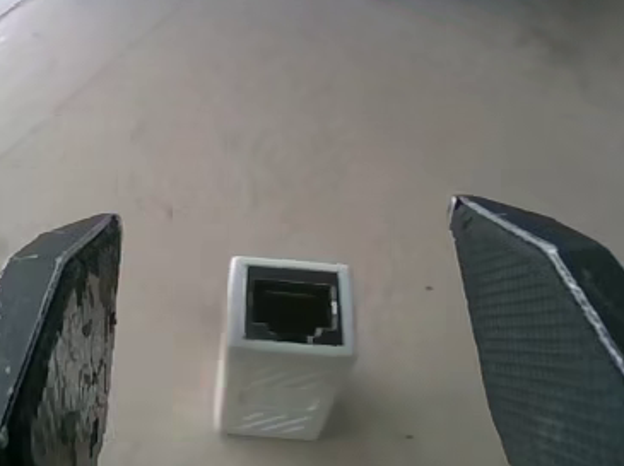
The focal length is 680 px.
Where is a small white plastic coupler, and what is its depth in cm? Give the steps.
Pixel: (286, 345)
Edge pixels: (222, 344), (353, 357)
Apparent span = √((353 - 222)² + (357 - 344)²) = 132 px
Real span ≈ 2.0 cm
Depth = focal length × real span / apparent span = 680 × 2.0 / 132 = 10.3 cm
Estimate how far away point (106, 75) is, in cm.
19.3
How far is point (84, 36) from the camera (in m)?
0.204
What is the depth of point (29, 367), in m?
0.063
